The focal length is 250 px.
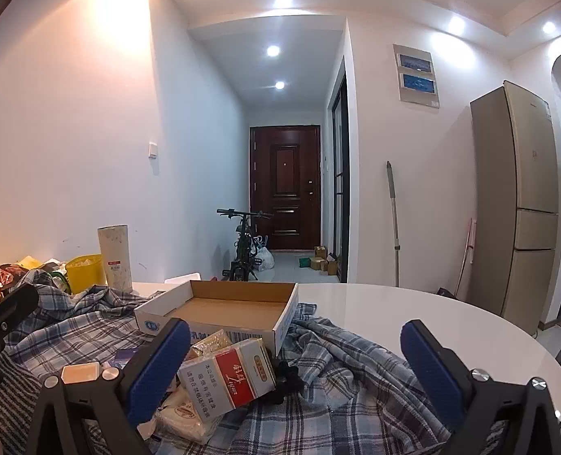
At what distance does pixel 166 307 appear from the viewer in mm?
420

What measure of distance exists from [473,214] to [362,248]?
94.0cm

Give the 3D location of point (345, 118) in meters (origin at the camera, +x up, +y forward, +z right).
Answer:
(1.186, 2.459, 0.687)

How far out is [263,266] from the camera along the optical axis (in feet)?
10.33

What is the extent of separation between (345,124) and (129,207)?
7.297ft

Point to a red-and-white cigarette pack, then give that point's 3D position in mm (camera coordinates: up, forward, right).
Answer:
(234, 378), at (-135, 193, -44)

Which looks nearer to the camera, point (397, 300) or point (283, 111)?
point (397, 300)

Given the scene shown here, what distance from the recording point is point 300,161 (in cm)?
421.1

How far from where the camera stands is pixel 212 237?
8.265ft

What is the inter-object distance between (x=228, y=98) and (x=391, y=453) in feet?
11.18

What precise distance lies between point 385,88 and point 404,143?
1.374ft

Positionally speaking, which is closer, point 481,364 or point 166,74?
point 481,364

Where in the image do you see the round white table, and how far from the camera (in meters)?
[436,314], 0.401 meters

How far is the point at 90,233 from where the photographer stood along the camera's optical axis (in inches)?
34.14

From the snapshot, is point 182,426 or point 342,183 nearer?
point 182,426

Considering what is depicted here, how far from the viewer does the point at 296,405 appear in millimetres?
205

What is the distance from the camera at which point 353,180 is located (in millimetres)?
1644

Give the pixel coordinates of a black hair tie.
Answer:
(289, 376)

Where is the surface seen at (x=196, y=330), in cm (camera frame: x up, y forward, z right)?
(-14.0, 30.9, -11.8)

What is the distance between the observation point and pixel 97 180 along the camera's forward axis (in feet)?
2.96
